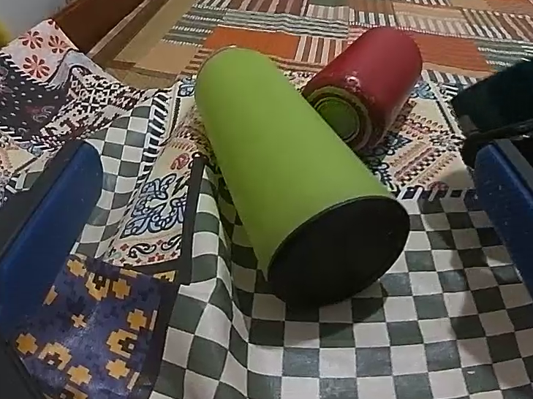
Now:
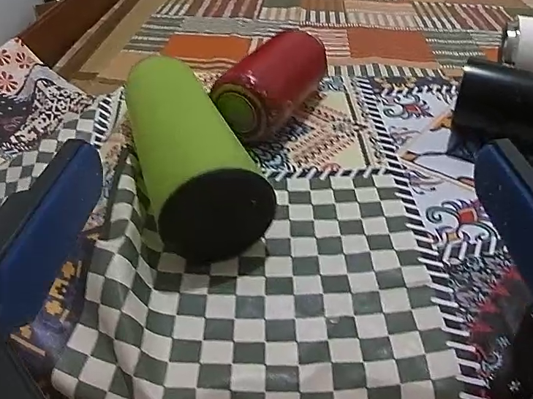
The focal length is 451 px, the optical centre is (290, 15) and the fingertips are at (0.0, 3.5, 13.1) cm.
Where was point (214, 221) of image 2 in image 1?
[338, 260]
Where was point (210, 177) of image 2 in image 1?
[350, 207]
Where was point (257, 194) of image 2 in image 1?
[394, 224]
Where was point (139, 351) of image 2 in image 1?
out of view
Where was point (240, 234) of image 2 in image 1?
[361, 272]
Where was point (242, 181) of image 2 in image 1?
[383, 211]
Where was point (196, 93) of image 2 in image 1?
[291, 96]
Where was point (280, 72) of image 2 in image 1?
[381, 76]
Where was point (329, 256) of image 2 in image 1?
[455, 294]
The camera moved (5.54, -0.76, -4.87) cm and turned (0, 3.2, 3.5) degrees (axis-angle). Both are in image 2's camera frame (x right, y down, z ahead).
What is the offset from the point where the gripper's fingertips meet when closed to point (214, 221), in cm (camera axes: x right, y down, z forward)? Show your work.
Same point in image 1: (338, 260)
Lens distortion: too large to triangulate
Estimated depth ~ 21.2 cm
Right of the camera ~ -3.9 cm
Down from the camera ~ 10.6 cm
From the fingertips = (right, down, depth) - fingertips = (-3.9, 10.6, 21.2) - (0.0, 3.5, 13.1) = (-3.9, 7.1, 8.1) cm
Between the fingers? no
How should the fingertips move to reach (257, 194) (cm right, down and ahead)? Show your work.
Same point in image 1: (394, 224)
Lens distortion: too large to triangulate
Estimated depth ~ 22.1 cm
Right of the camera ~ -1.7 cm
Down from the camera ~ 9.3 cm
From the fingertips = (right, down, depth) - fingertips = (-1.7, 9.3, 22.1) - (0.0, 3.5, 13.1) = (-1.7, 5.8, 9.0) cm
Between the fingers? no
